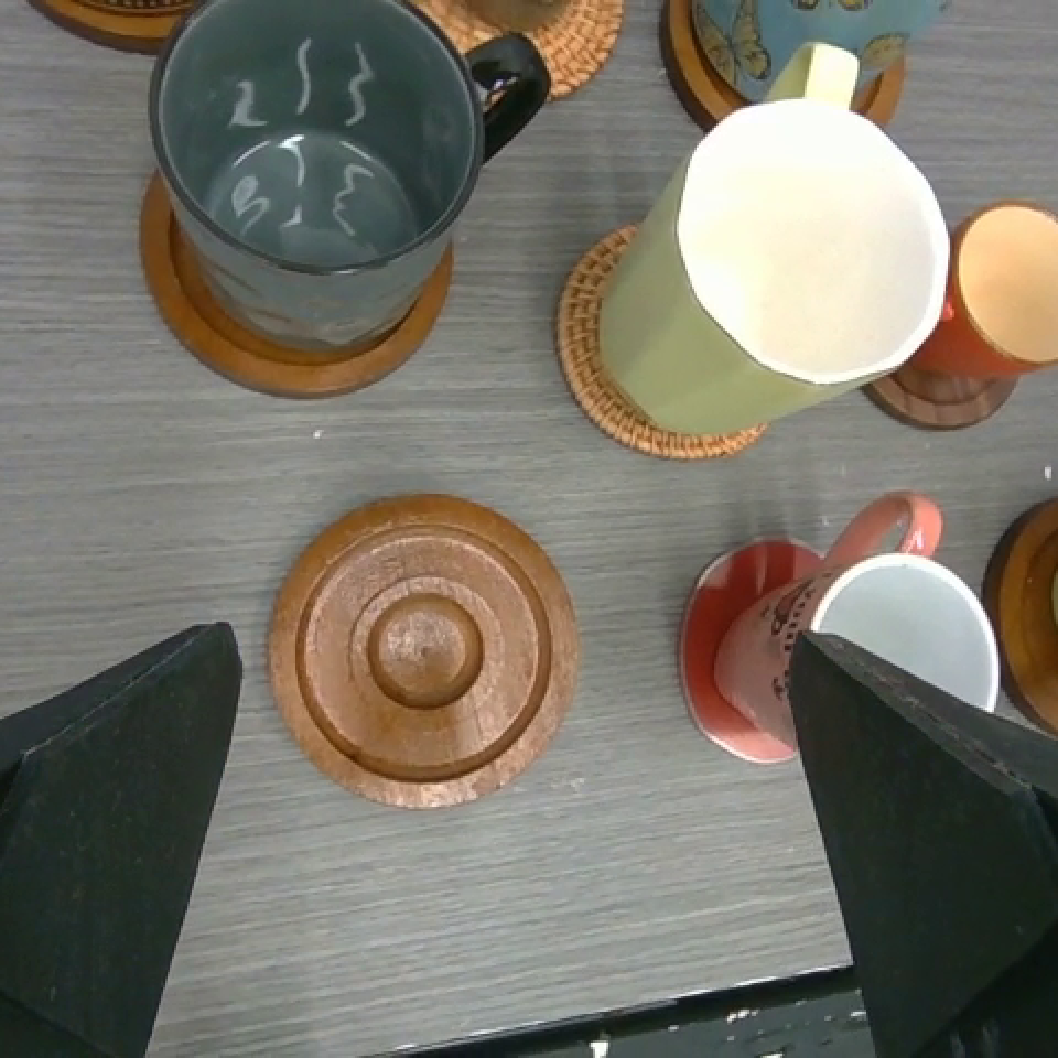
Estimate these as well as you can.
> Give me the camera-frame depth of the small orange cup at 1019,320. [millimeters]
348 mm
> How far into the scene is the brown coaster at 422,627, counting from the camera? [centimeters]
33.7 cm
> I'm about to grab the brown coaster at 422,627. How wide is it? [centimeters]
10.9 cm
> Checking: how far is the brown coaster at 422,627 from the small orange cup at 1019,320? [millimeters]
245 mm
